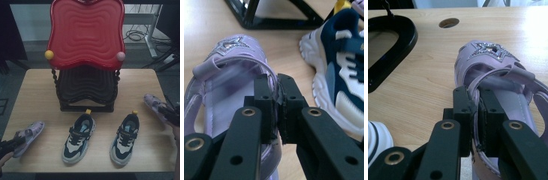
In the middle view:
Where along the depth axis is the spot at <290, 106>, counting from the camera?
0.085 meters

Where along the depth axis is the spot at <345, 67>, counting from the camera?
0.246 meters

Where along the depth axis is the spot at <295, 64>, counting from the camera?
0.306 meters

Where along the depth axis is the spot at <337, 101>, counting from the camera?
0.236 meters

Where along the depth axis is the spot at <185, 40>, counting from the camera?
0.233 meters

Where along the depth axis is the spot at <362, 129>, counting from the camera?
0.225 meters

